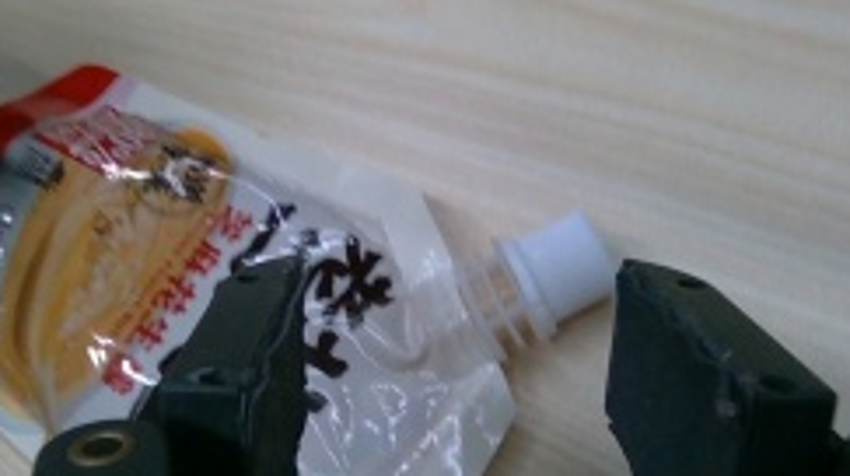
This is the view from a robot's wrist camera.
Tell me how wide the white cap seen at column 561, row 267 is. Approx. 0.7 in.
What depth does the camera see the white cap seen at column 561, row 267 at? Approx. 5.8 in.
